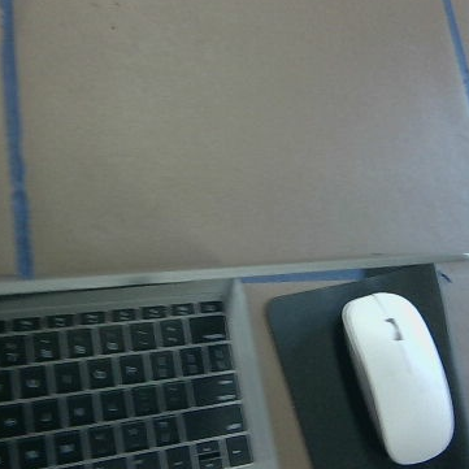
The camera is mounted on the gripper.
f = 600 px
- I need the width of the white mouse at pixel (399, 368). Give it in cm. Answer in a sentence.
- Measured across, the white mouse at pixel (399, 368) comes to 5.7 cm.
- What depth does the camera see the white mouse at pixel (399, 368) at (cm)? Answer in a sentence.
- The camera sees the white mouse at pixel (399, 368) at a depth of 39.5 cm.
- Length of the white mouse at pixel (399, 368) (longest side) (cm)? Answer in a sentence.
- The longest measurement of the white mouse at pixel (399, 368) is around 11.3 cm.
